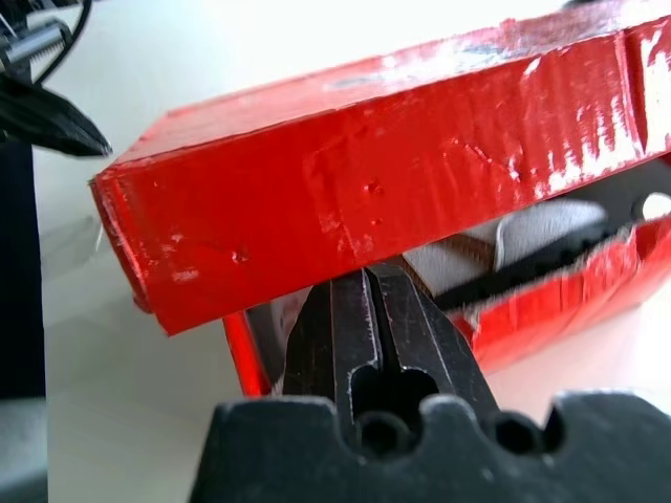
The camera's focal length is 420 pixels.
(1) Looking at this photo, what's the depth of pixel 63,236?
Solution: 0.267 m
(2) Pixel 203,291 is how far from the camera?
Solution: 0.075 m
(3) What is the true 3D distance from pixel 203,291 to pixel 63,236?
Solution: 0.245 m
(4) Estimate, in the real 3D scene, the distance from pixel 232,212 to pixel 332,275.
Solution: 0.022 m
(5) distance from camera to pixel 569,119?
Solution: 0.086 m
(6) So how far away from us is pixel 377,171 in this picture?
Solution: 0.080 m
